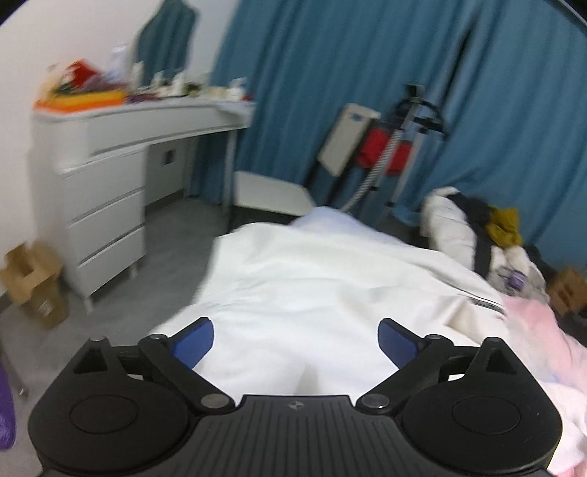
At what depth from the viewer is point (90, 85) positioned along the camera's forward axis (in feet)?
2.295

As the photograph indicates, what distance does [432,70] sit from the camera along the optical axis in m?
1.197

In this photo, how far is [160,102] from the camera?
86.9 centimetres

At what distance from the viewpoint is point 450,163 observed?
139.7cm

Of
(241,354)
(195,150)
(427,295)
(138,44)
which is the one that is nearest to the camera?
(241,354)

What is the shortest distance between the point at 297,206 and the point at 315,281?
93.5 centimetres

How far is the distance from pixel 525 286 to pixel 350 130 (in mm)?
1177

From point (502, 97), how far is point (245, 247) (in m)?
1.712

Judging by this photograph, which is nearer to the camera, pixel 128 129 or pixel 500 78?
pixel 128 129

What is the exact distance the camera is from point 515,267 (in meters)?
1.026

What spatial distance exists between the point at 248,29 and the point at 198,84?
0.587 meters

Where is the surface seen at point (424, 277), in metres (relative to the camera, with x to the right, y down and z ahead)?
(0.249, 0.045, 0.495)

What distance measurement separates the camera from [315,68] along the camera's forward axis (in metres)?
1.396

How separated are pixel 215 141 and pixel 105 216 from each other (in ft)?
3.747

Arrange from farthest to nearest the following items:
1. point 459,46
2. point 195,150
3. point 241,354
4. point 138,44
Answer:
point 195,150, point 459,46, point 138,44, point 241,354

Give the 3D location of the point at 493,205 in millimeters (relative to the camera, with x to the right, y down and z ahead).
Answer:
(1248, -311, 1397)

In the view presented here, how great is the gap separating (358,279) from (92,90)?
3.818 ft

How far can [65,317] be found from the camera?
0.818 metres

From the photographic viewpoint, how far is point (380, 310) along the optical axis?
0.410 m

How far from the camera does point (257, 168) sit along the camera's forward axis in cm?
179.8

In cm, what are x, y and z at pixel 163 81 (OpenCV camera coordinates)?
(-74.2, -97.1, 118.6)

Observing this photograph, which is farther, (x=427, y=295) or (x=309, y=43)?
(x=309, y=43)

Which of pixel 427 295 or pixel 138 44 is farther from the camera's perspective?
pixel 138 44
